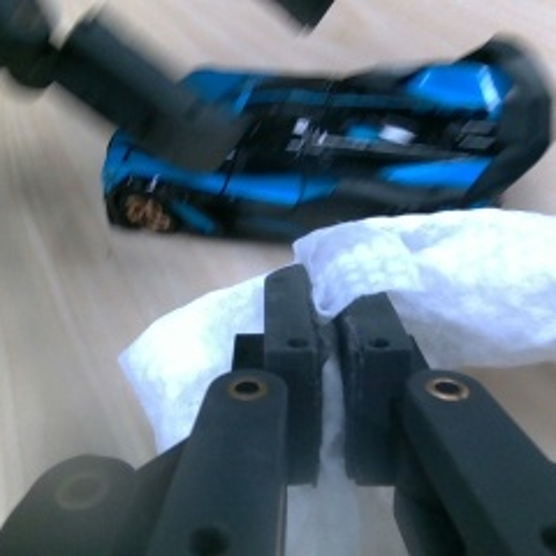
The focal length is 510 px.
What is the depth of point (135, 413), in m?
0.144
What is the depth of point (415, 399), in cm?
6.3
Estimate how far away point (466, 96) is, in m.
0.149
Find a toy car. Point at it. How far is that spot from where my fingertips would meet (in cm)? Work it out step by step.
Where the fingertips would meet: pixel (314, 306), depth: about 11.2 cm
Toy car: pixel (413, 140), depth: about 14.3 cm
Forward = object depth - fingertip depth = 14.3 - 11.2 = 3.1 cm
Right of the fingertips: about 3.1 cm
Down from the fingertips: about -4.6 cm
Distance = sqrt(forward^2 + right^2 + down^2) = sqrt(3.1^2 + 3.1^2 + (-4.6)^2) = 6.4 cm
